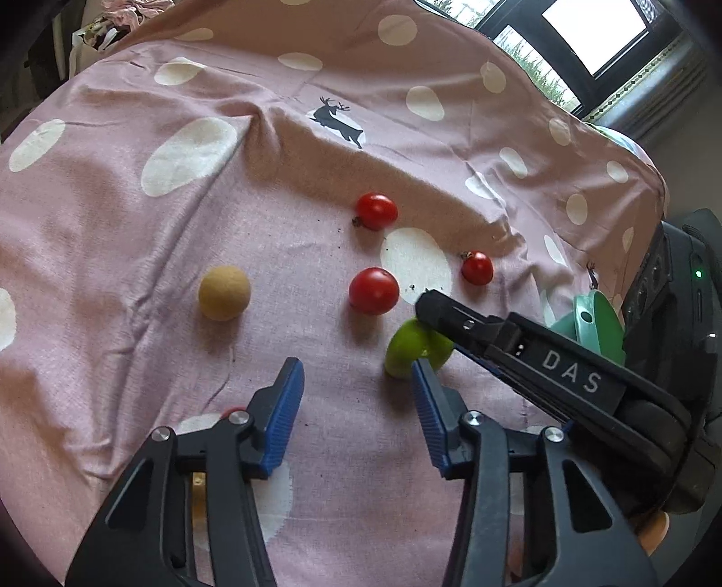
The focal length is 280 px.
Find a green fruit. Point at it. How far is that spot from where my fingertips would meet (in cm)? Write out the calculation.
Where the fingertips would meet: at (361, 367), depth ~ 13.1 cm
Green fruit: at (414, 341), depth ~ 14.0 cm
Ahead = object depth - fingertip depth = 14.0 - 13.1 = 0.9 cm
Right of the fingertips ~ 2.8 cm
Down from the fingertips ~ -1.1 cm
Distance = sqrt(ahead**2 + right**2 + down**2) = sqrt(0.9**2 + 2.8**2 + (-1.1)**2) = 3.1 cm
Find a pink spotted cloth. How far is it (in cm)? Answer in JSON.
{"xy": [196, 149], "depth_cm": 13.1}
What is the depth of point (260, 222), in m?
0.16
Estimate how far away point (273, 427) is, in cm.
7.7
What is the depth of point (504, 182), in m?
0.38
